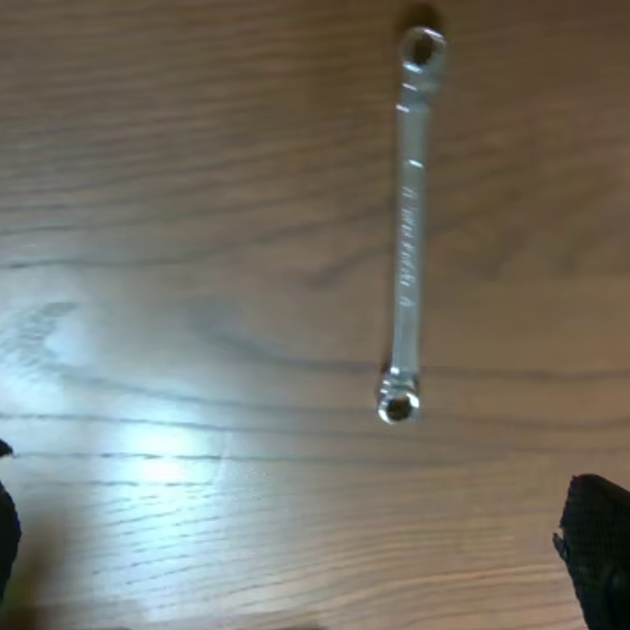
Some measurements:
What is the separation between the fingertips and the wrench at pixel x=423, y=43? 0.186 m.
